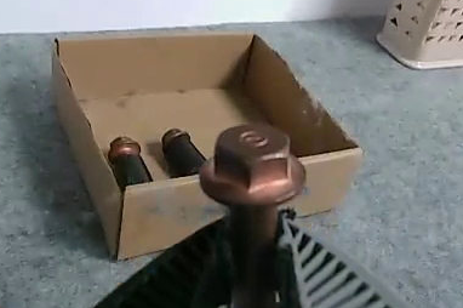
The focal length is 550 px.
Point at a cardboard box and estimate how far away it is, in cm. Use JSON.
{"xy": [201, 85], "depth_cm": 44.8}
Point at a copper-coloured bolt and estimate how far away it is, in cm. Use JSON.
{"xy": [252, 176], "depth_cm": 10.8}
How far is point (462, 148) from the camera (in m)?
0.489
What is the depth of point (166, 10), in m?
0.526
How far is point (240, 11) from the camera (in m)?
0.575
